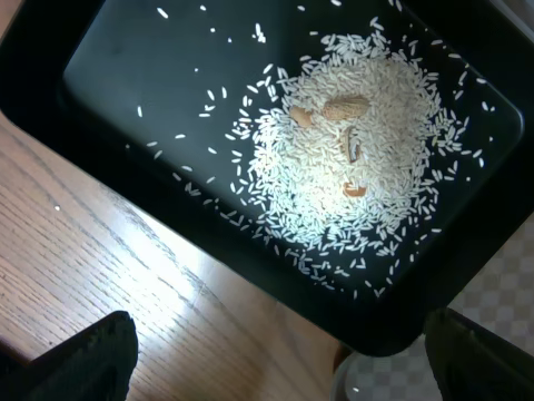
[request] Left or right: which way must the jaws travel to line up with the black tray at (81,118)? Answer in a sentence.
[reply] In this image, the black tray at (81,118) sits on the gripper's left.
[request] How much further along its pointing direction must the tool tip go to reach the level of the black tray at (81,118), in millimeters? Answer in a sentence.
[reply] To be level with the black tray at (81,118), the gripper must still advance 145 millimeters.
